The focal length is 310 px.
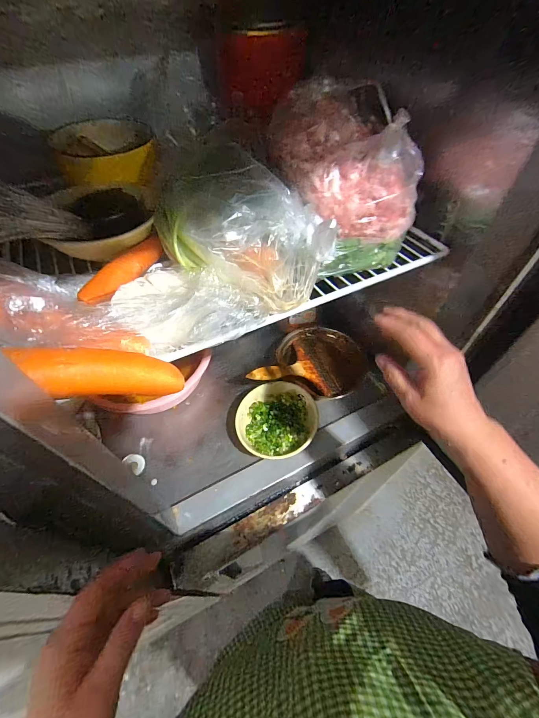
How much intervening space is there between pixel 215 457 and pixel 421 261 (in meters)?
0.499

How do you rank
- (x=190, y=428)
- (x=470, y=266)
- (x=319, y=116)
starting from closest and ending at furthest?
(x=319, y=116)
(x=470, y=266)
(x=190, y=428)

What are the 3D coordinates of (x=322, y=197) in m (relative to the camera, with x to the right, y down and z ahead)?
(0.061, -0.185, 0.352)

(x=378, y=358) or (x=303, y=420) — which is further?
(x=303, y=420)

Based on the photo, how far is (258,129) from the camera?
0.524 meters

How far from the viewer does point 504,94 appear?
1.074 feet

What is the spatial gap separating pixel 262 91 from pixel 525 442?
29.18 inches

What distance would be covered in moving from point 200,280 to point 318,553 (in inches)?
52.26

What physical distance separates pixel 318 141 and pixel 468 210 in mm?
218

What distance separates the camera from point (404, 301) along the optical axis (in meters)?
0.533

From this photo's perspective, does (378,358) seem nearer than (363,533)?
Yes

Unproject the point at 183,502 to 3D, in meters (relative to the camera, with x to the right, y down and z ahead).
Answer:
(-0.152, 0.253, 0.541)

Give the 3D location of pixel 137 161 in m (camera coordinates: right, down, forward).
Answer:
(-0.196, -0.293, 0.456)

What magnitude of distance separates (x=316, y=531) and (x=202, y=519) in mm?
937

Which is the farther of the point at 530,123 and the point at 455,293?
the point at 455,293

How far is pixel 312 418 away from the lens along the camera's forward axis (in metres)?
0.603

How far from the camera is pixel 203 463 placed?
61.4cm

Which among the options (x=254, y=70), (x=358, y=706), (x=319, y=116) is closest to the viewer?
(x=358, y=706)

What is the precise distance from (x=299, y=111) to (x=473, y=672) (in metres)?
0.536

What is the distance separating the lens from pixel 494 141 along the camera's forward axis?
35.1 cm

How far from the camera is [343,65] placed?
1.425 feet

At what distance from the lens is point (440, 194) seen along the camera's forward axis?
42.4 centimetres

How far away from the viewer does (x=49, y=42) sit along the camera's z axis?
0.455 metres
